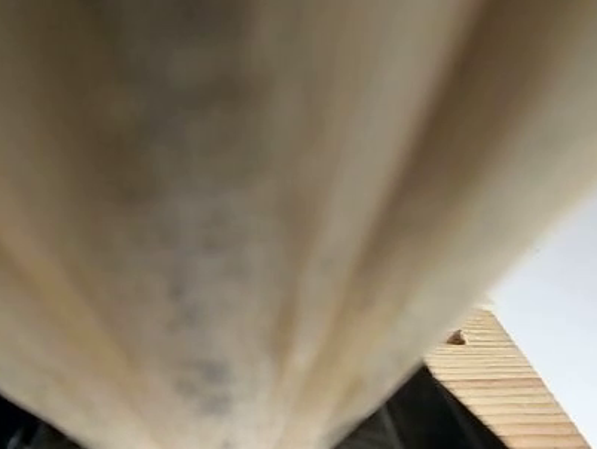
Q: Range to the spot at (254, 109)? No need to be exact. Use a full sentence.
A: From the viewpoint of this photo, the spot at (254, 109) is 5 centimeters away.
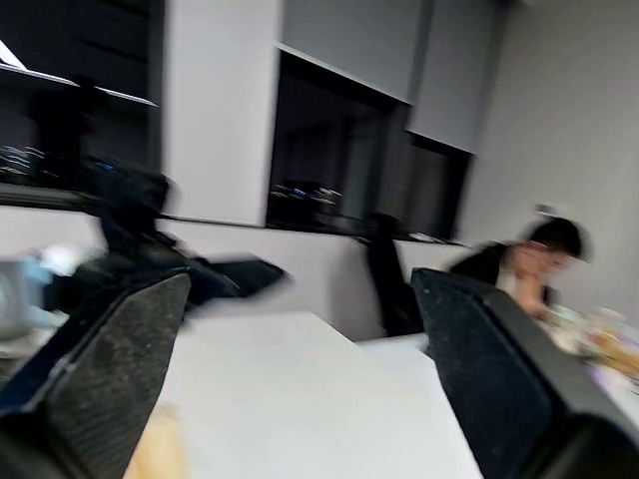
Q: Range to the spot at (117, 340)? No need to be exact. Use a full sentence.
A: From the viewpoint of this photo, the spot at (117, 340) is 6 centimeters away.
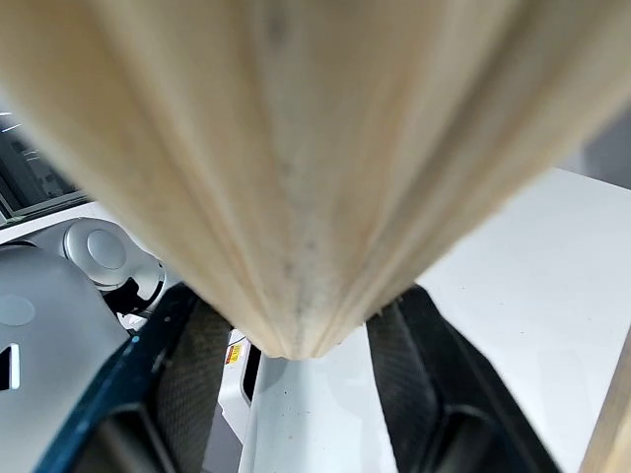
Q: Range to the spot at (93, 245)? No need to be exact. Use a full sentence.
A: From the viewpoint of this photo, the spot at (93, 245) is 27 centimeters away.
